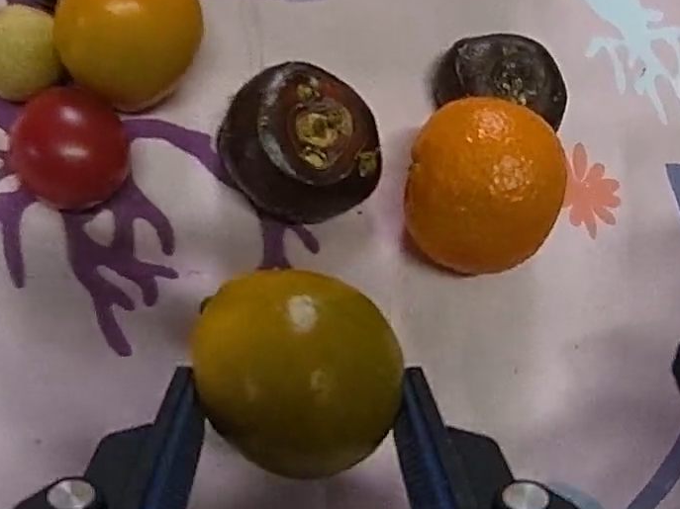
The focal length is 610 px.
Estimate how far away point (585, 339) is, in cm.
17.5
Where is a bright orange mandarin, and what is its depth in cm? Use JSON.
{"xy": [485, 184], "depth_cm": 14.2}
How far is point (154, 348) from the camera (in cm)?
14.9
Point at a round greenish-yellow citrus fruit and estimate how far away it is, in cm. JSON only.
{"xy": [297, 372], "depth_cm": 10.0}
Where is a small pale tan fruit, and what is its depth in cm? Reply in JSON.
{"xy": [17, 50], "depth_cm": 14.1}
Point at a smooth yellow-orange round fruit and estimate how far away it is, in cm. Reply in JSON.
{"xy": [129, 31], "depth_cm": 13.7}
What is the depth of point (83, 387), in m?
0.142
